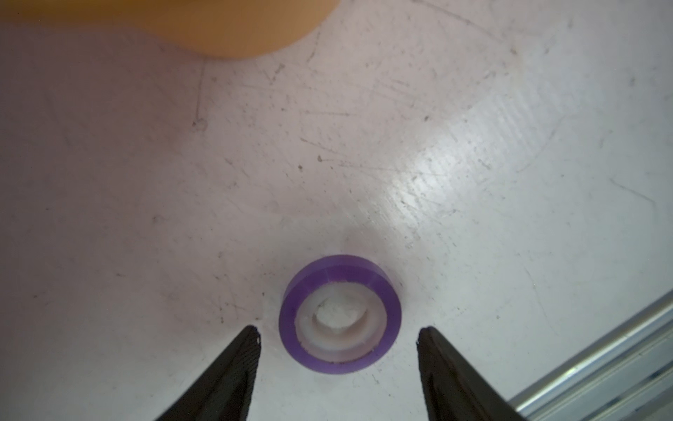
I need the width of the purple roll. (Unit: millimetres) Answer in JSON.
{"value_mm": 52}
